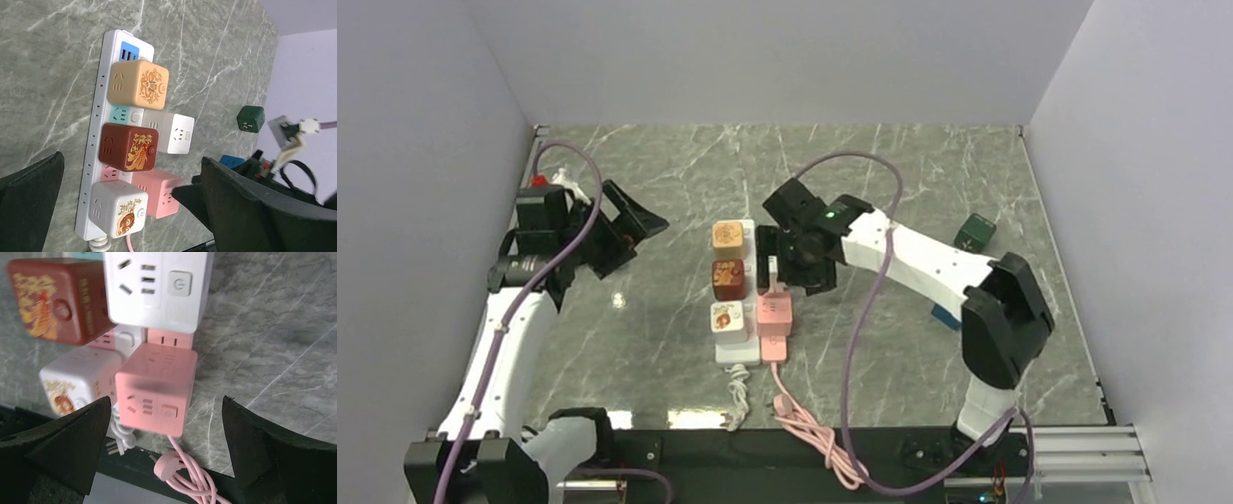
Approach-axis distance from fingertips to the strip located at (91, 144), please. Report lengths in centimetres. Around 11.9cm
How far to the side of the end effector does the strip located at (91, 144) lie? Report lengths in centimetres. 6.5cm to the left
